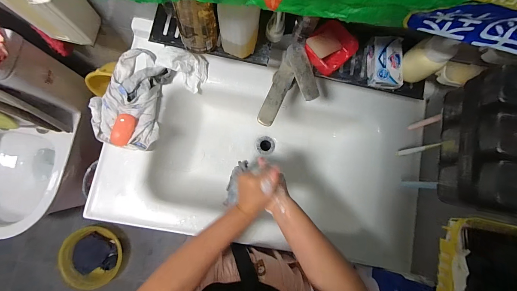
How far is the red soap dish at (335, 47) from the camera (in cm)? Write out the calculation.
Opposite edges: (311, 64), (348, 30)
Physical span ≈ 10.2 cm
Apparent span = √((348 − 311)² + (64 − 30)²) = 50 px
Focal length ≈ 240 px
Depth = focal length × physical span / apparent span = 240 × 10.2 / 50 = 49.0 cm
